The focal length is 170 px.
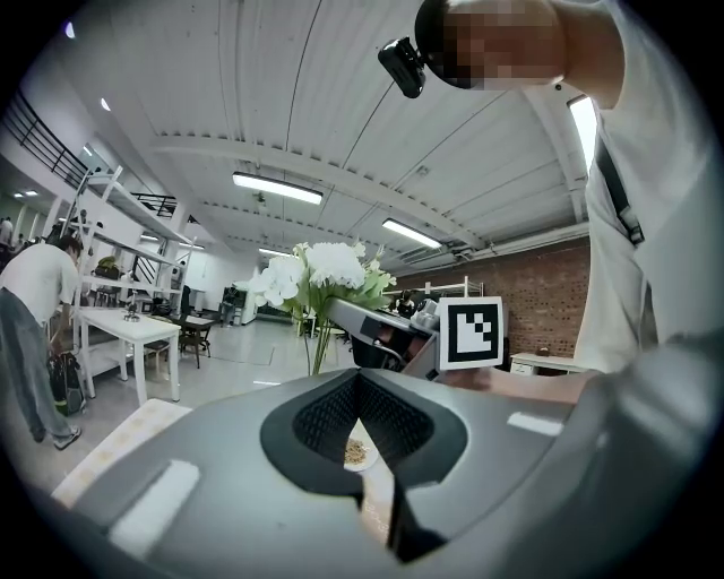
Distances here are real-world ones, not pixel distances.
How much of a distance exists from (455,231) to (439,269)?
1610 millimetres

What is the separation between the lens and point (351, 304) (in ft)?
0.600

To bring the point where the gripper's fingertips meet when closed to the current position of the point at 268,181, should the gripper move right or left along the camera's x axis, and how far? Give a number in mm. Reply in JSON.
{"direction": "left", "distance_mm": 1097}

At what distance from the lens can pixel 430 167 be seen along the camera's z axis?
1.759m

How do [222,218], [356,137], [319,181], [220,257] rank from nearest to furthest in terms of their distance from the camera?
1. [356,137]
2. [319,181]
3. [222,218]
4. [220,257]

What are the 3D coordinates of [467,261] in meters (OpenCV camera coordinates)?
(2.554, -0.557, 3.543)

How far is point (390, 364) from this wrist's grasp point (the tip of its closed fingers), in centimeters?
10.8

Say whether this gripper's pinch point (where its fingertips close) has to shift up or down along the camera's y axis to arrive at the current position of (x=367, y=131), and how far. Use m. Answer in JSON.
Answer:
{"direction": "up", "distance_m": 1.642}

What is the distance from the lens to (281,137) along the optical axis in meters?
1.486

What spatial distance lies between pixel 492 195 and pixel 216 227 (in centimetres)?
613.2

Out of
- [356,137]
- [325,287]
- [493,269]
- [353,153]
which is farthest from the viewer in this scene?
[493,269]

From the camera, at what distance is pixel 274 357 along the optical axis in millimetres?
3126

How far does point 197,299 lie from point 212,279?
877 millimetres

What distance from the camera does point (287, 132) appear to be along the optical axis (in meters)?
1.435

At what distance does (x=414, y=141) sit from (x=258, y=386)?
11.757 ft

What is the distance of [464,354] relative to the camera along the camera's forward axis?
5.23 inches

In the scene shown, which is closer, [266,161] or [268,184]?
[266,161]

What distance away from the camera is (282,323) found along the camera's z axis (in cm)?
599.2

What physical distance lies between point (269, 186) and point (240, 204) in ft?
5.681

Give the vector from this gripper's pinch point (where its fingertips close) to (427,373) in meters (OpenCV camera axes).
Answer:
(0.057, 0.029, 0.033)

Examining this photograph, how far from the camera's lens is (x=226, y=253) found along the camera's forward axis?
4.805 m

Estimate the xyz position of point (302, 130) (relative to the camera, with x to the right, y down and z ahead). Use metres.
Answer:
(-0.586, -1.669, 1.415)

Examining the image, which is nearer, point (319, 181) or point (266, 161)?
point (266, 161)

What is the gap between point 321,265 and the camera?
7.34 inches

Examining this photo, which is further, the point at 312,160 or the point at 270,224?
the point at 270,224

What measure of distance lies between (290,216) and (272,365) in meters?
2.994

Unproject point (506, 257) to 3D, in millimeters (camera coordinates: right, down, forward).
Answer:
(2954, -568, 2749)
